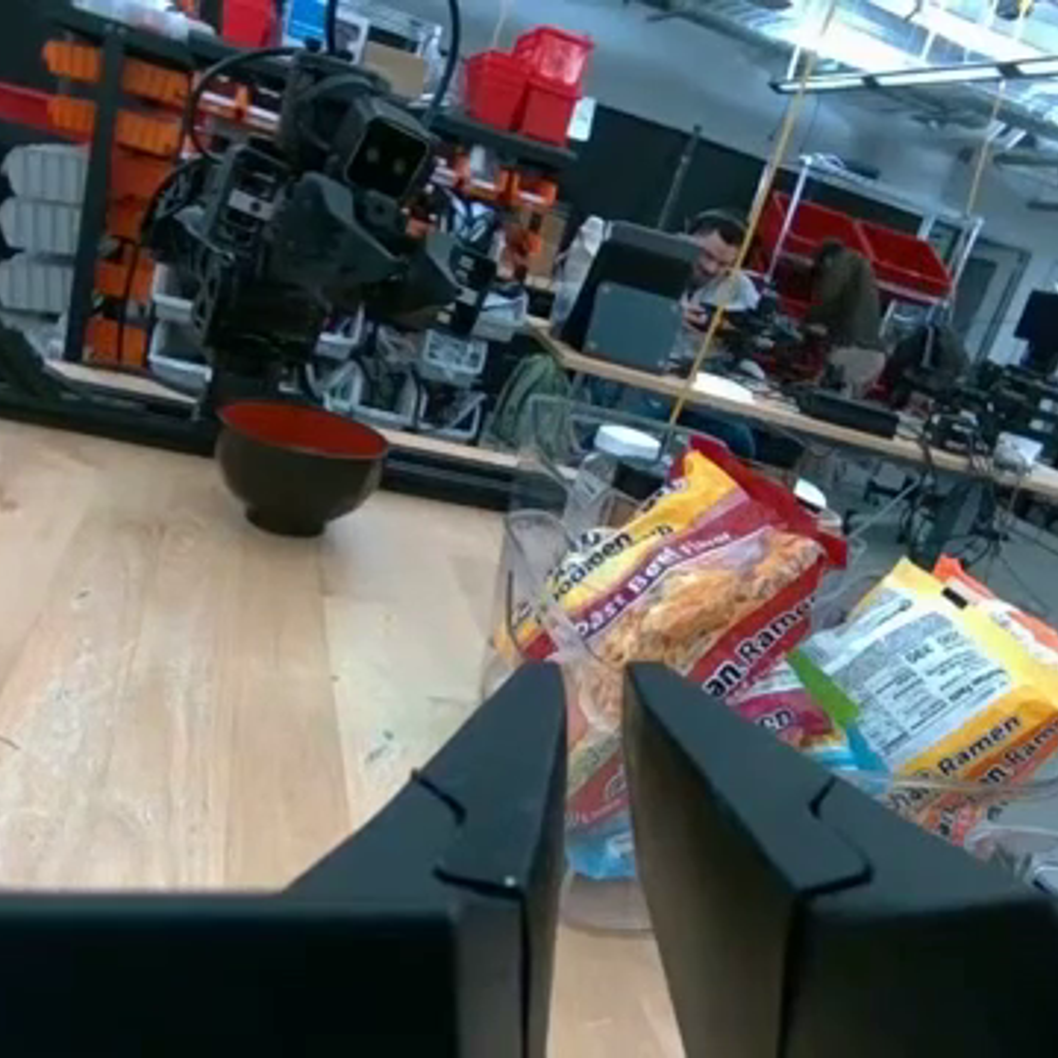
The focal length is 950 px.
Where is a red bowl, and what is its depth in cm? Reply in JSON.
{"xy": [295, 465], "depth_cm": 58.5}
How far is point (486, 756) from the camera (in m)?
0.08
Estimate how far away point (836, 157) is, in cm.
516.2
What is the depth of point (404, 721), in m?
0.46
